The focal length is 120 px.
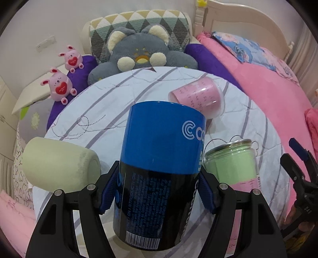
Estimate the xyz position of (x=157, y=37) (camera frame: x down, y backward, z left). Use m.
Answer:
(-0.536, -0.559, -0.008)

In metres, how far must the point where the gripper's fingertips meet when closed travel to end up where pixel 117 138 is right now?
0.081

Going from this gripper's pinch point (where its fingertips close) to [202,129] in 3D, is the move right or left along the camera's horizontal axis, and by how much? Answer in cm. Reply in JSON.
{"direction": "right", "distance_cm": 3.3}

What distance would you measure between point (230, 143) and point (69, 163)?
17.4 cm

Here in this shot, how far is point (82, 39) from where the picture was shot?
53.9 centimetres

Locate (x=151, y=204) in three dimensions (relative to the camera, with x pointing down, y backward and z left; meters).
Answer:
(0.045, -0.066, 0.003)

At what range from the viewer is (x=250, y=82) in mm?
495

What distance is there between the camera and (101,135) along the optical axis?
183 millimetres

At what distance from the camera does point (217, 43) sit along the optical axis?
68.2 centimetres

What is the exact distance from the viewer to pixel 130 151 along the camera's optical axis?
0.258 ft

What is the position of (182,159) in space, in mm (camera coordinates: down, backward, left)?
(18, -72, -16)

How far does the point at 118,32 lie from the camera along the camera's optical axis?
50.9 centimetres

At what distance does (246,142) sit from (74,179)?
193 mm

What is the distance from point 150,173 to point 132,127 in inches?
1.32

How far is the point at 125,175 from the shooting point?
0.076m

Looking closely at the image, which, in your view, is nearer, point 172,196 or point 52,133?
point 172,196

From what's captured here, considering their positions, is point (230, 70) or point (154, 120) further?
point (230, 70)

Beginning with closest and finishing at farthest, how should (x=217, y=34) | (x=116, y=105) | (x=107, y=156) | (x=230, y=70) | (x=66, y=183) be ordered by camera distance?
(x=66, y=183), (x=107, y=156), (x=116, y=105), (x=230, y=70), (x=217, y=34)

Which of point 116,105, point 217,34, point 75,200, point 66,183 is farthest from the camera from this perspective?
point 217,34

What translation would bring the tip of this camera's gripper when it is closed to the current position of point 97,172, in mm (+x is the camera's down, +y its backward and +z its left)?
(19, -5, 75)

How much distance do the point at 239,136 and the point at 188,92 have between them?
0.125 m

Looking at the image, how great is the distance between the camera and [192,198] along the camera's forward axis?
7.7cm

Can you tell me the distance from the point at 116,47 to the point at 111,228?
2.492 feet

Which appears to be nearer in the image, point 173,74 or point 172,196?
point 172,196

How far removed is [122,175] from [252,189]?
9.7cm

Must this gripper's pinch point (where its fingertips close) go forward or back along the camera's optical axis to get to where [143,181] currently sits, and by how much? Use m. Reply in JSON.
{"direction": "back", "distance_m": 0.062}

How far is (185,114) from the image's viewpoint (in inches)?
2.98
